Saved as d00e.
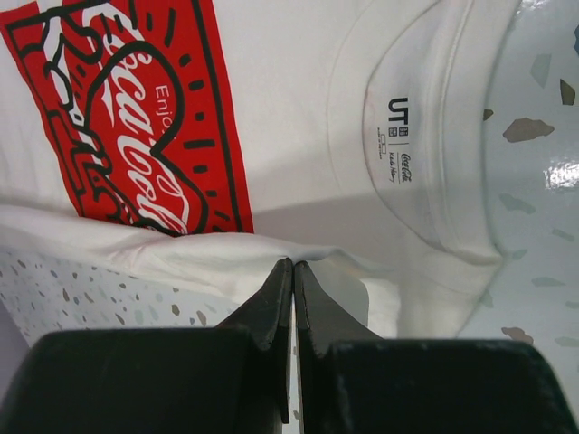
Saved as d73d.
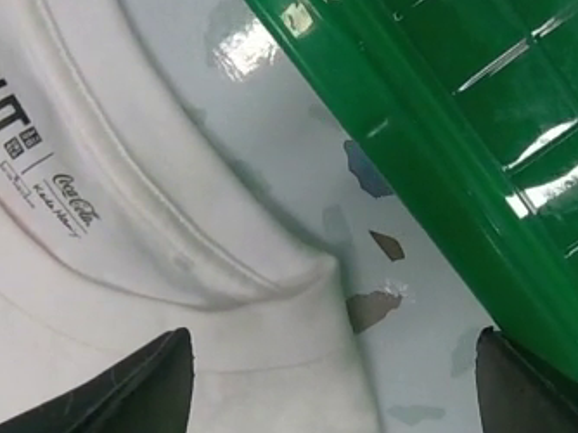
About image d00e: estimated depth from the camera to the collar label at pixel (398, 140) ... 21.2 cm
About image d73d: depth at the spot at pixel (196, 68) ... 19.7 cm
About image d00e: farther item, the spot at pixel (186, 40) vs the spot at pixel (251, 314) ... The spot at pixel (186, 40)
